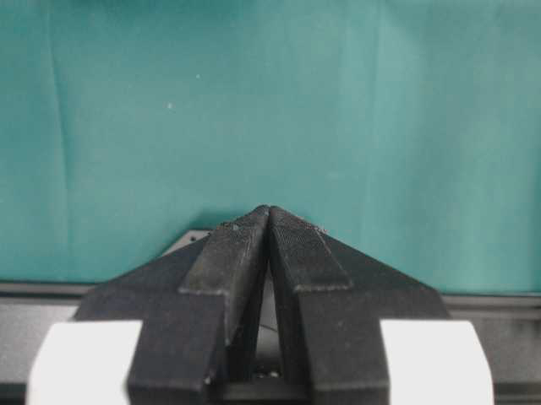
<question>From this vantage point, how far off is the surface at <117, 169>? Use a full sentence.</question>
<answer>The surface at <117, 169> lies at roughly 0.438 m from the camera.</answer>
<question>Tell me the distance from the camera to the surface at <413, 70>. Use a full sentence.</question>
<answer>The photo places the surface at <413, 70> at a depth of 0.421 m.</answer>
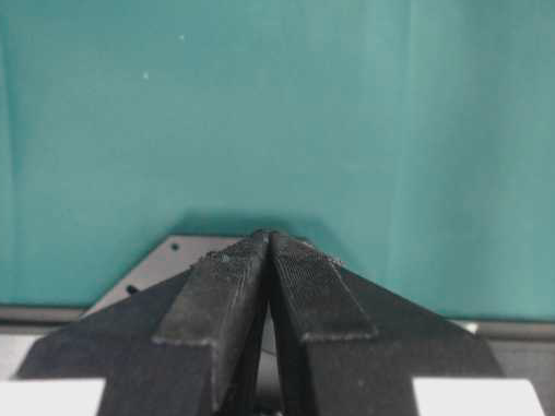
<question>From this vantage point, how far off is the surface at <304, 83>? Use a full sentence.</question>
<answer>The surface at <304, 83> lies at roughly 0.456 m from the camera.</answer>
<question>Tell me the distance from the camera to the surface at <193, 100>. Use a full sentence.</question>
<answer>The photo places the surface at <193, 100> at a depth of 0.455 m.</answer>
